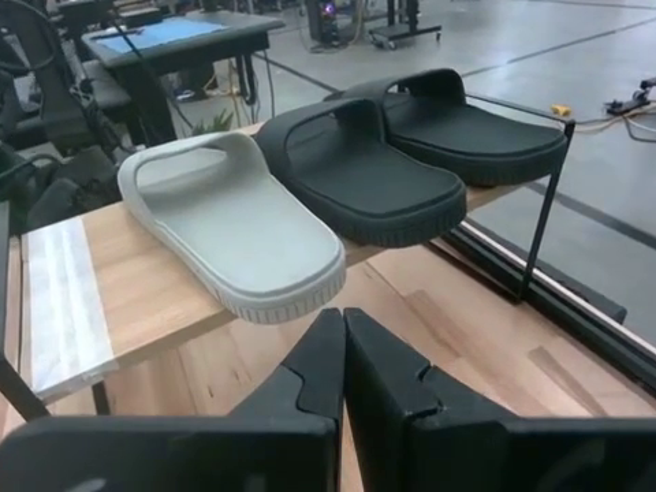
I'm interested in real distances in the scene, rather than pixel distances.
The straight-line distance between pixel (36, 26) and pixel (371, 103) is 476 mm.
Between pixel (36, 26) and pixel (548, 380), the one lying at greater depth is pixel (36, 26).
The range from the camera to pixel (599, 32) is 4071 mm.
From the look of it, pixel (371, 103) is 357 mm from the camera.
